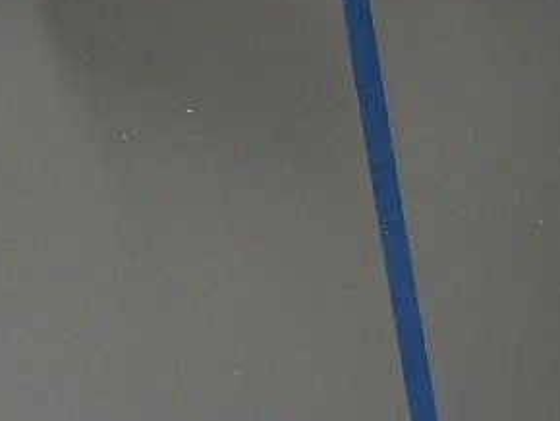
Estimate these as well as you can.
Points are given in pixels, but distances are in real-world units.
Pixel x=221, y=172 and pixel x=483, y=292 are 11 cm apart.
The estimated distance from pixel x=149, y=201 to pixel x=354, y=196 is 8 cm.
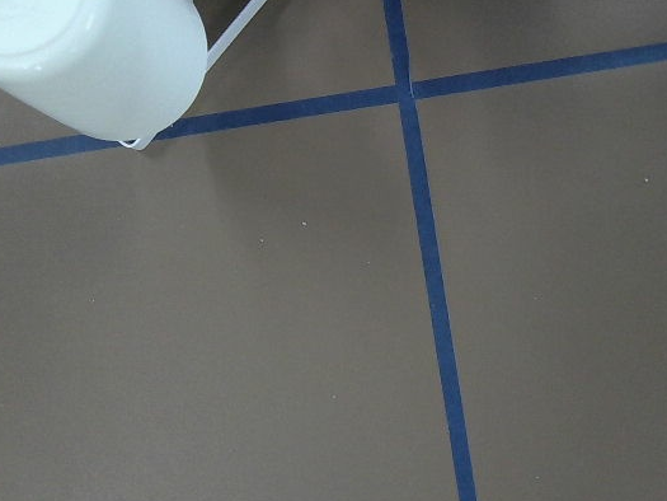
Pixel x=435, y=391 and pixel x=423, y=121 are 15 cm apart.
The estimated distance from pixel x=20, y=40 to pixel x=74, y=199 is 18 cm.
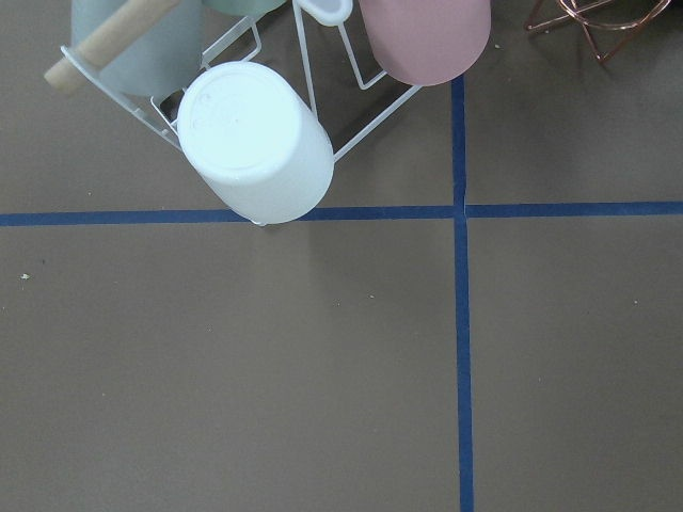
Pixel x=235, y=140 and pixel x=259, y=287 are 18 cm apart.
The estimated distance from pixel x=63, y=142 to pixel x=188, y=227 is 12 cm.
